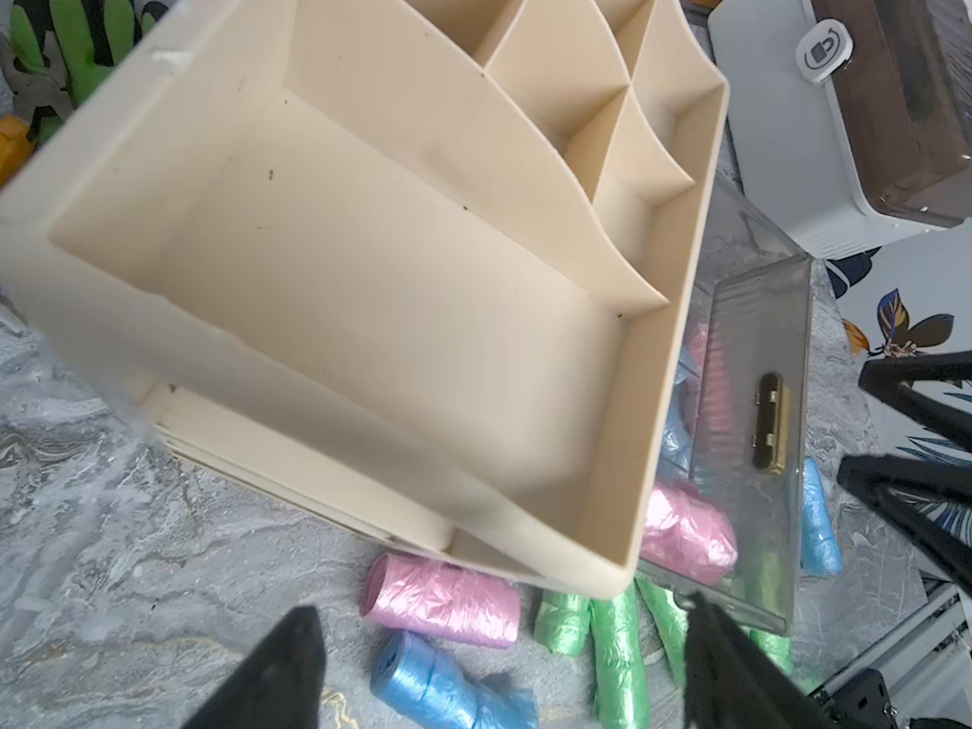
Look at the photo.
Up or down from the gripper's aim in the wrist cam: how far to the organizer at (350,237)?
Options: 38 millimetres down | 38 millimetres up
-> 38 millimetres up
Up or down from the gripper's aim in the wrist cam: how far to the green work glove at (79,3)?
Options: 103 millimetres up | 103 millimetres down
-> 103 millimetres up
left or right of the gripper, the organizer at (350,237)?
Options: right | left
-> left
Approach-axis distance from fingertips to the green work glove at (79,3), please.
Options: 105 millimetres | 184 millimetres | 566 millimetres | 323 millimetres
-> 323 millimetres
